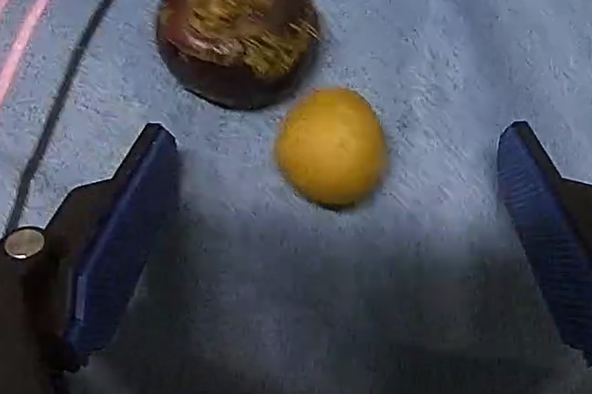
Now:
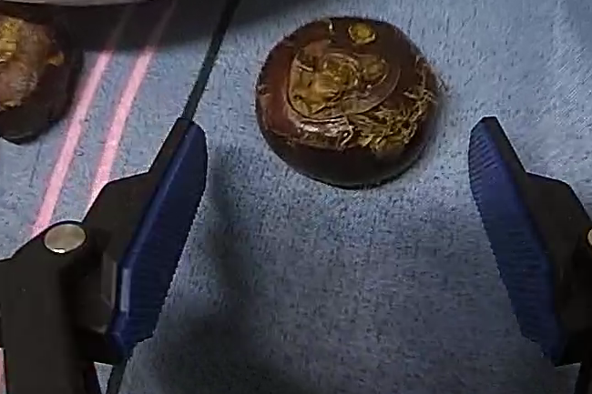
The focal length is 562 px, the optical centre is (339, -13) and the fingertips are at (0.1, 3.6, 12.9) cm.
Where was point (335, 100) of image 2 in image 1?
[228, 21]
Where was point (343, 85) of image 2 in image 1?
[237, 10]
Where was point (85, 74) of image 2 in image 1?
out of view
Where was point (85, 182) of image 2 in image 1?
out of view
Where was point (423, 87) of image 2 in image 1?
[308, 23]
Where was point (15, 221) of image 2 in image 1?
out of view
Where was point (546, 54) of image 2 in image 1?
[422, 15]
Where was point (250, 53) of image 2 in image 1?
out of view
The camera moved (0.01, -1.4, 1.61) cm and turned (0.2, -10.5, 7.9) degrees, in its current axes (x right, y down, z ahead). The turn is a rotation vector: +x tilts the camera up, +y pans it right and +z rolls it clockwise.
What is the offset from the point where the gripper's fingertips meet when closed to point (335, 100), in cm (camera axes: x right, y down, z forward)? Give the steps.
In image 1: (228, 21)
Lens distortion: small
With the camera's turn undone = (228, 21) rotated by (-0.2, 10.5, -7.9) degrees = (338, 30)
Parallax in y = 30 - 100 = -70 px
Pixels from centre = 30 - (-13) = 43 px
Depth = (focal length * move down - pixels from centre * move ahead) / parallax = (562 * (-1.4) - 43 * 1.61) / (-70) = (-786.8 - 69.23) / (-70) = -856.03 / (-70) = 12.2 cm
Right of the camera = (x - centre x) * depth / focal length = (335 - 339) * 12.2 / 562 = -0.1 cm
Down from the camera = (y - centre y) * depth / focal length = (100 - (-13)) * 12.2 / 562 = 2.5 cm
Offset = (right, down, depth) - fingertips = (-0.1, 2.5, 12.2) - (0.1, 3.6, 12.9) = (-0.2, -1.1, -0.7) cm
Between the fingers? maybe
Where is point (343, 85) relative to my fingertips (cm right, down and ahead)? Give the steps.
In image 1: (237, 10)
Lens distortion: small
With the camera's turn undone = (237, 10) rotated by (-0.2, 10.5, -7.9) degrees = (345, 18)
Parallax in y = 18 - 85 = -67 px
Pixels from centre = 18 - (-13) = 31 px
Depth = (focal length * move down - pixels from centre * move ahead) / parallax = (562 * (-1.4) - 31 * 1.61) / (-67) = (-786.8 - 49.91) / (-67) = -836.71 / (-67) = 12.5 cm
Right of the camera = (x - centre x) * depth / focal length = (343 - 339) * 12.5 / 562 = 0.1 cm
Down from the camera = (y - centre y) * depth / focal length = (85 - (-13)) * 12.5 / 562 = 2.2 cm
Offset = (right, down, depth) - fingertips = (0.1, 2.2, 12.5) - (0.1, 3.6, 12.9) = (0.0, -1.4, -0.4) cm
Between the fingers? maybe
